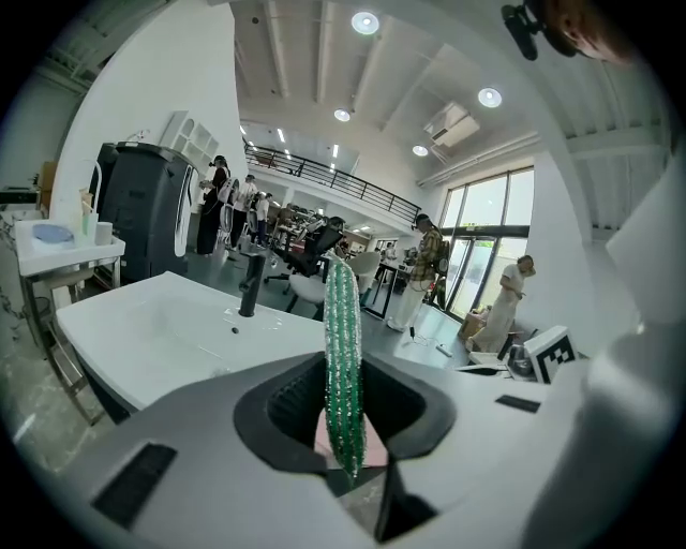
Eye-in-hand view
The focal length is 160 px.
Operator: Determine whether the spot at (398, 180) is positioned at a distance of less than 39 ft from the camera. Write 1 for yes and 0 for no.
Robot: 1
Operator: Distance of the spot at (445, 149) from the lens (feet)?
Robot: 13.2
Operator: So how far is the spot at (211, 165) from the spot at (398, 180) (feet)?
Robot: 19.0
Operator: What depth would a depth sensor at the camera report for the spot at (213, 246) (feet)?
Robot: 7.3
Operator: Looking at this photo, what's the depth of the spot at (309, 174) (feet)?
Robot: 17.0
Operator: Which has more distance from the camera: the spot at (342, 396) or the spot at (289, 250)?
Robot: spot at (289, 250)
